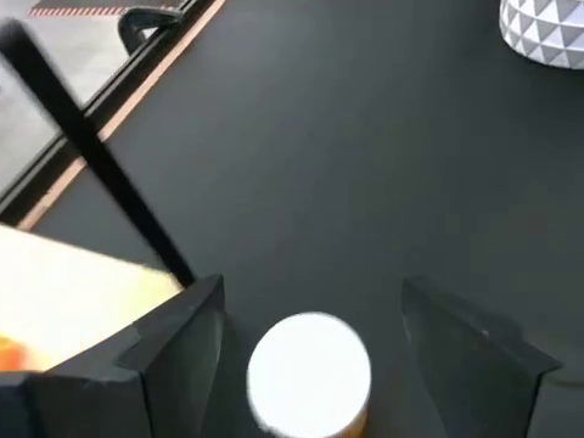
how far the spot at (86, 26) from the spot at (336, 57)
Give it in cm.
Answer: 281.5
how far the spot at (79, 183) from the spot at (531, 37)
Give it in cm.
Answer: 38.6
how far the spot at (413, 113) from the spot at (3, 130)
Give it in cm.
Answer: 238.3
